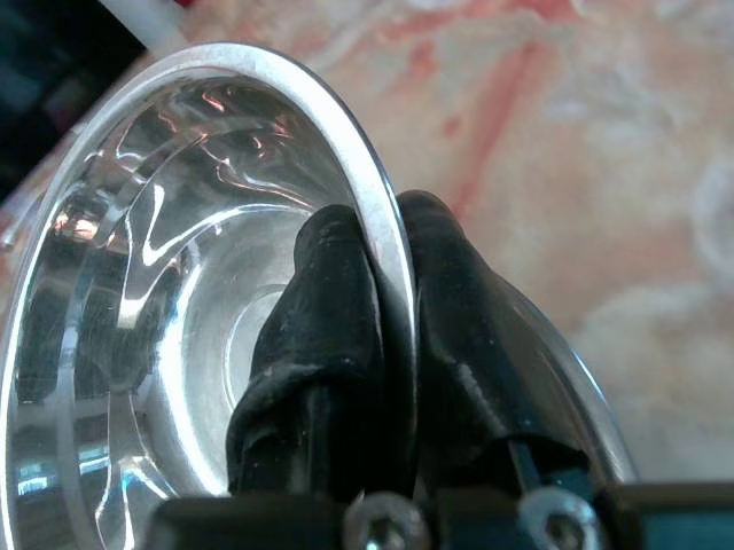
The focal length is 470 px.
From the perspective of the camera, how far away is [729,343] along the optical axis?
0.108 m

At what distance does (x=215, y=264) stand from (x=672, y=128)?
149 millimetres

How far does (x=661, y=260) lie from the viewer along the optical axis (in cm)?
12.7

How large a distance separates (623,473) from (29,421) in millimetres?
166

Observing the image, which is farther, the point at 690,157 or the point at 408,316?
the point at 690,157

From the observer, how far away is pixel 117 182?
141mm

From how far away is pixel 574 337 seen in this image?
12.8 cm

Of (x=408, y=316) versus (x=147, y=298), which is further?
(x=147, y=298)

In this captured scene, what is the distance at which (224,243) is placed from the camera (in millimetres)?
143

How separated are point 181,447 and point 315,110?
114 millimetres

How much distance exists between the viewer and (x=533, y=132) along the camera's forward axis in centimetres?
17.5

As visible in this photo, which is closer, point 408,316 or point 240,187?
point 408,316

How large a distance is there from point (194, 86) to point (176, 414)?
98mm

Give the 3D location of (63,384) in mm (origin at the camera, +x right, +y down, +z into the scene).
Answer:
(-98, 37, 150)

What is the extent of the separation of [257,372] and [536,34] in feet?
0.653

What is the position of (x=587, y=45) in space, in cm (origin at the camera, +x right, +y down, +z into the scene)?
(8.7, -8.8, 18.2)

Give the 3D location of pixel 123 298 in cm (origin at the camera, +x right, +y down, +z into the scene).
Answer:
(-8.0, 1.0, 15.3)

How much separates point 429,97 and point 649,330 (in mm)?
147

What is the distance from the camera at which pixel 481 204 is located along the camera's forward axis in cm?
17.1

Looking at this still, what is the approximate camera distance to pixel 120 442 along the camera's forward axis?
148mm

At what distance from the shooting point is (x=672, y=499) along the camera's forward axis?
0.055m
